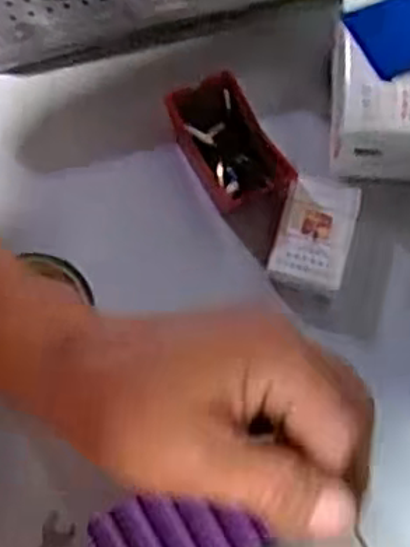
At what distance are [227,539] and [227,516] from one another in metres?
0.014

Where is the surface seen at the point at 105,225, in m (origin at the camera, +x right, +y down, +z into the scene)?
(-0.087, -0.041, 0.741)

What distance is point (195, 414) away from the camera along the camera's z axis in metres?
0.306

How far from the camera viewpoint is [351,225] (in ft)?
2.137

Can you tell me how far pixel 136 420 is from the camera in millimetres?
306

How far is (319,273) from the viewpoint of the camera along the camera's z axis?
0.642 meters

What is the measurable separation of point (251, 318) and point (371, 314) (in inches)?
13.51

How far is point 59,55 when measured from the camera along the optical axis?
72.5 centimetres

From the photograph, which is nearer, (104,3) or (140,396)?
(140,396)

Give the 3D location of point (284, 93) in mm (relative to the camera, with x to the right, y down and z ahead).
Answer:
(68, -153, 723)

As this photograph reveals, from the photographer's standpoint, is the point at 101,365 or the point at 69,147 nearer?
the point at 101,365

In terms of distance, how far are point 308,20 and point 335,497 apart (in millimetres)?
526

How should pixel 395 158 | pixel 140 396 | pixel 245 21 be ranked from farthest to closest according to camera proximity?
pixel 245 21 → pixel 395 158 → pixel 140 396

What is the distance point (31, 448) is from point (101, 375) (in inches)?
11.56

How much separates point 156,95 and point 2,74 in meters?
0.136

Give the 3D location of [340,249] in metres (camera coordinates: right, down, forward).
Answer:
(0.103, -0.018, 0.645)

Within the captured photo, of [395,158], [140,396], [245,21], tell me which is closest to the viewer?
[140,396]

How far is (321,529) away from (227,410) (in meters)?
0.058

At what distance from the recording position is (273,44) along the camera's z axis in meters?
0.739

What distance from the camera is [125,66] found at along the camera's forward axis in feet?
2.396

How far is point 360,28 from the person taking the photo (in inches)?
26.23

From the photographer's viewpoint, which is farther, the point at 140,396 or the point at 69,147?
the point at 69,147

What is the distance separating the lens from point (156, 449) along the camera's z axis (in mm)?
305
